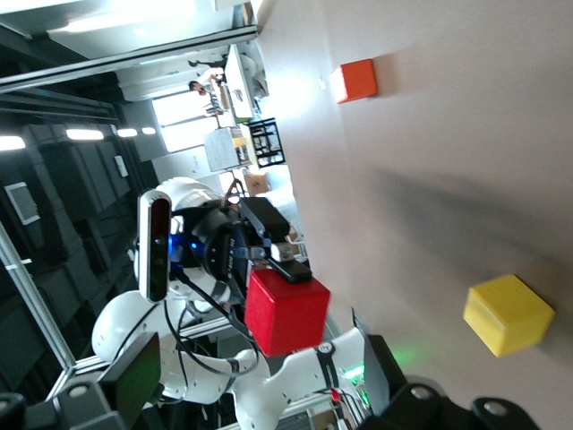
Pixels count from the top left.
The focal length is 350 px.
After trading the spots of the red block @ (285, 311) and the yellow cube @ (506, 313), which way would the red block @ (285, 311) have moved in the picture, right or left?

Right

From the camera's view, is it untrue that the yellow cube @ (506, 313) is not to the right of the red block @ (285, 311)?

Yes

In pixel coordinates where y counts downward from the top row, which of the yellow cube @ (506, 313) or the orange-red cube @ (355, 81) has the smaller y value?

The orange-red cube

